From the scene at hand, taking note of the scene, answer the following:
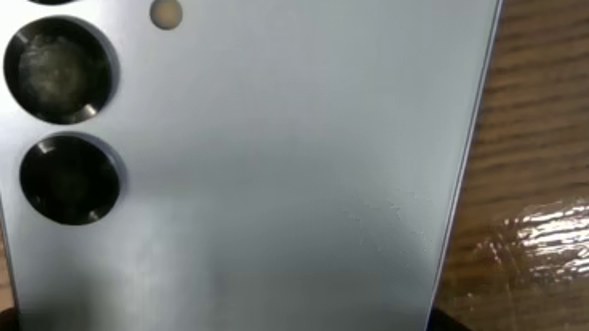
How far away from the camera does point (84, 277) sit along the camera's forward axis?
0.078 metres

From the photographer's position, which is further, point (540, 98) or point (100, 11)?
point (540, 98)

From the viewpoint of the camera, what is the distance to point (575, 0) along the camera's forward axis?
0.258ft

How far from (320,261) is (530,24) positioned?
0.046 metres

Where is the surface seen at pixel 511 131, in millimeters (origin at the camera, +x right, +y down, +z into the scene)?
(34, -5, 86)

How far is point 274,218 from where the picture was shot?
3.07 inches

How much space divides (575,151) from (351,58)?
43 mm

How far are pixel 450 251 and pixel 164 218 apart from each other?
0.165 feet

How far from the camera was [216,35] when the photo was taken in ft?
0.220

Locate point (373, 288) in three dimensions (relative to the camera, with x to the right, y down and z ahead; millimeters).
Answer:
(12, 19, 85)

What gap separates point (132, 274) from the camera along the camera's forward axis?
0.259 feet

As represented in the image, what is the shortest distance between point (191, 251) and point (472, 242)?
0.049m

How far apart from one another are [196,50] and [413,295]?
51mm

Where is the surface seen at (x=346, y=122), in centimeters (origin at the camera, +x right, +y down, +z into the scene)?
(0.7, -0.6, 7.4)

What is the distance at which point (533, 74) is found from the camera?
0.082 meters

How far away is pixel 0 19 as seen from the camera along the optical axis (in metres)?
0.063

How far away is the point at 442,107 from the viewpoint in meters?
0.075

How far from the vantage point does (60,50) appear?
65 millimetres
